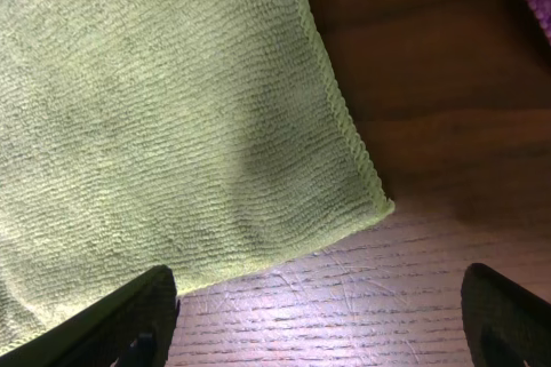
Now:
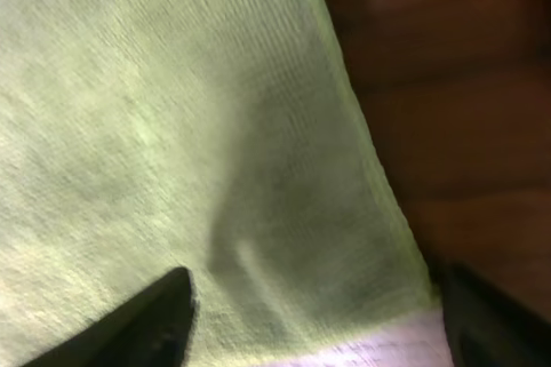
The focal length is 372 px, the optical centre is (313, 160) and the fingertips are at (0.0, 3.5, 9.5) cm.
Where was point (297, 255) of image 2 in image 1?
[273, 172]
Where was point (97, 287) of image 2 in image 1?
[99, 215]
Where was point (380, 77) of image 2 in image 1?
[340, 16]
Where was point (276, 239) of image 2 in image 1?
[255, 158]
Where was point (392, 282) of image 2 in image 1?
[352, 196]
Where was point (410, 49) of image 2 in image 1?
out of view
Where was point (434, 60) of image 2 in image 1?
[387, 1]
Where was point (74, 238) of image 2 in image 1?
[78, 171]
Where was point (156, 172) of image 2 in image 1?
[151, 108]
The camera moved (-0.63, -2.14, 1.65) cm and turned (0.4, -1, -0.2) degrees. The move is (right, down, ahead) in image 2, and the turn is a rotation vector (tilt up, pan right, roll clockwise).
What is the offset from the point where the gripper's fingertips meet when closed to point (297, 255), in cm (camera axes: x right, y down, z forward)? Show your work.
Match in image 1: (273, 172)
Lens distortion: small
Corrected for the turn = (273, 172) rotated by (-0.4, 1, 0.2) degrees = (280, 174)
Disparity in y = 174 - 255 = -81 px
Pixels from centre = 174 - 160 = 14 px
Depth = (focal length · move down - pixels from centre · move ahead) / disparity = (372 · (-2.14) - 14 · 1.65) / (-81) = (-796.08 - 23.1) / (-81) = -819.18 / (-81) = 10.1 cm
Right of the camera = (x - centre x) · depth / focal length = (297 - 313) · 10.1 / 372 = -0.4 cm
Down from the camera = (y - centre y) · depth / focal length = (255 - 160) · 10.1 / 372 = 2.6 cm
From the fingertips = (right, down, depth) - fingertips = (-0.4, 2.6, 10.1) - (0.0, 3.5, 9.5) = (-0.4, -0.9, 0.6) cm
Is that point where the fingertips would close? maybe
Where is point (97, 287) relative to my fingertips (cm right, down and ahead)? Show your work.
Match in image 1: (99, 215)
Lens distortion: small
Corrected for the turn = (99, 215) rotated by (-0.4, 1, 0.2) degrees = (107, 216)
Disparity in y = 216 - 287 = -71 px
Pixels from centre = 216 - 160 = 56 px
Depth = (focal length · move down - pixels from centre · move ahead) / disparity = (372 · (-2.14) - 56 · 1.65) / (-71) = (-796.08 - 92.4) / (-71) = -888.48 / (-71) = 12.5 cm
Right of the camera = (x - centre x) · depth / focal length = (97 - 313) · 12.5 / 372 = -7.3 cm
Down from the camera = (y - centre y) · depth / focal length = (287 - 160) · 12.5 / 372 = 4.3 cm
From the fingertips = (right, down, depth) - fingertips = (-7.3, 4.3, 12.5) - (0.0, 3.5, 9.5) = (-7.3, 0.8, 3.0) cm
Is that point where the fingertips would close? no
